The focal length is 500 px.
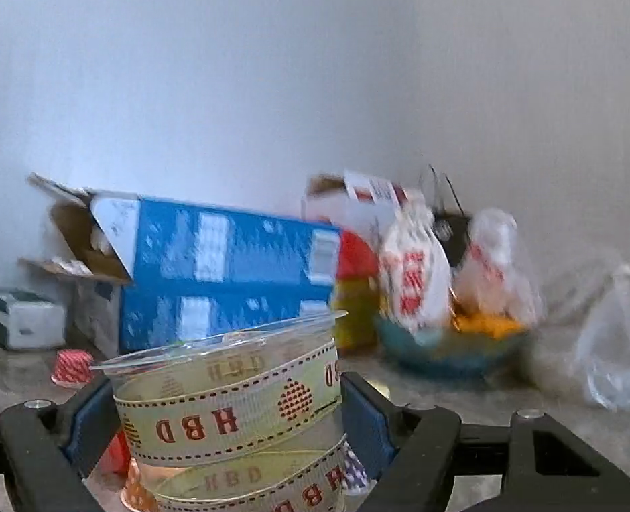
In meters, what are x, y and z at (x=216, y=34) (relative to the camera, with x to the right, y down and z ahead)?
(-0.177, -0.430, 0.888)

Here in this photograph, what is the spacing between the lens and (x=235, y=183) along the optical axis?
0.939 m

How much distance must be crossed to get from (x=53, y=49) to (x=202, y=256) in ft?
1.489

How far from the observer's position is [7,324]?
0.544 m

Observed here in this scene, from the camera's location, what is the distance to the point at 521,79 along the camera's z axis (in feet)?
3.543

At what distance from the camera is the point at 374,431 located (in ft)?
0.373

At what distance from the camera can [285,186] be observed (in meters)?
1.018

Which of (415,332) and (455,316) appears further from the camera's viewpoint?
(455,316)

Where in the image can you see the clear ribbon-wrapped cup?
(232,415)

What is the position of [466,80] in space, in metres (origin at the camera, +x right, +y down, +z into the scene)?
(0.402, -0.445, 1.198)

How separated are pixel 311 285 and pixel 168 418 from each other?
1.971 feet

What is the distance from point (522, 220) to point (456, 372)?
55.0 centimetres

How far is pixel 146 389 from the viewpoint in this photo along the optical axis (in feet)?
0.387

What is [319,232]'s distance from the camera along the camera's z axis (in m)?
0.720

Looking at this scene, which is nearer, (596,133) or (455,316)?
(455,316)

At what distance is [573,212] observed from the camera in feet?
3.236

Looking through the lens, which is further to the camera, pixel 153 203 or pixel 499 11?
pixel 499 11

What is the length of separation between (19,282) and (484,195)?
1.009 meters
